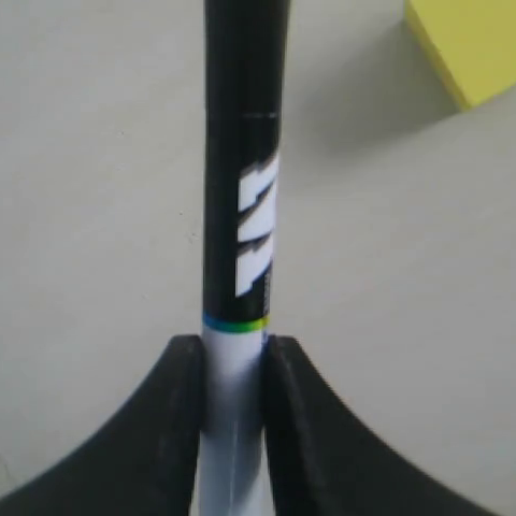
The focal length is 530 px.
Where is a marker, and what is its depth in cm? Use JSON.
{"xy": [246, 29], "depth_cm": 9.1}
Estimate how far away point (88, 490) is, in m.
0.062
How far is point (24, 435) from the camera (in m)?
0.430
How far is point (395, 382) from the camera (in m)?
0.318
